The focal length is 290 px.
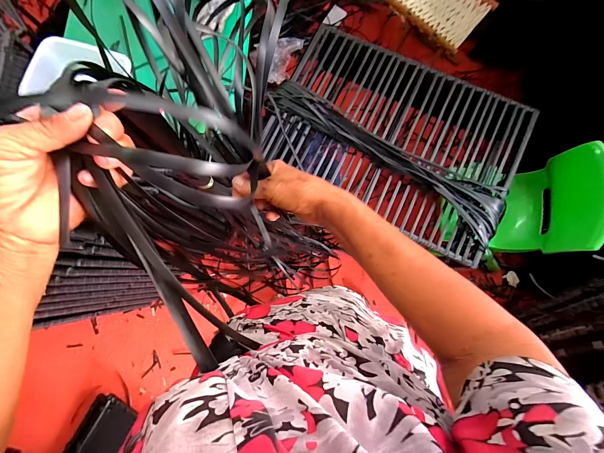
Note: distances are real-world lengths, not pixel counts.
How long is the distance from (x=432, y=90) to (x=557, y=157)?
42.0 centimetres

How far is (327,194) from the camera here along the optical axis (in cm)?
31.2

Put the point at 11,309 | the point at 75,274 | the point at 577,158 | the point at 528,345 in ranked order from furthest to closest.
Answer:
the point at 577,158 > the point at 75,274 > the point at 528,345 > the point at 11,309

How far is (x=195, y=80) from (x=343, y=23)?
58.01 inches

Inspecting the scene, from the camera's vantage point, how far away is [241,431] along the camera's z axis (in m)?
0.179

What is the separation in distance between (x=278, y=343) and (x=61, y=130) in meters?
0.238

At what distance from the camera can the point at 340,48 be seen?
2.887 feet

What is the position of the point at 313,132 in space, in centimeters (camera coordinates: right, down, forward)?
(3.2, -27.0, 83.6)

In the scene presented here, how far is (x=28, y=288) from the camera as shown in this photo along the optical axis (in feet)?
0.686

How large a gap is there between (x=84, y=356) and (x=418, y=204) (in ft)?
4.809

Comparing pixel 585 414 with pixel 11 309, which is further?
pixel 11 309

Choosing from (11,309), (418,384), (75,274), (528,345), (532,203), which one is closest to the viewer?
(11,309)

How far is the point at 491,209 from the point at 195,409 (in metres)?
0.810

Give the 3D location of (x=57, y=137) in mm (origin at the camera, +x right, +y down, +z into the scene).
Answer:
(-162, -59, 194)

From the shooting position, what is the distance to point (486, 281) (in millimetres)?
1194

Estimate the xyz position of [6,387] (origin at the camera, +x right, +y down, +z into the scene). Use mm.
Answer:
(-206, 113, 204)

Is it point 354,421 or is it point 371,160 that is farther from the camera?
point 371,160

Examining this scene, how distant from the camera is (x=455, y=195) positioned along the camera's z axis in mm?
765

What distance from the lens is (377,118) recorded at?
846mm

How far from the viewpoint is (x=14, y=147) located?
0.600 ft

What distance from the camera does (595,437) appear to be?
16.8cm

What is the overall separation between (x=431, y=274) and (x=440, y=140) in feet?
2.182
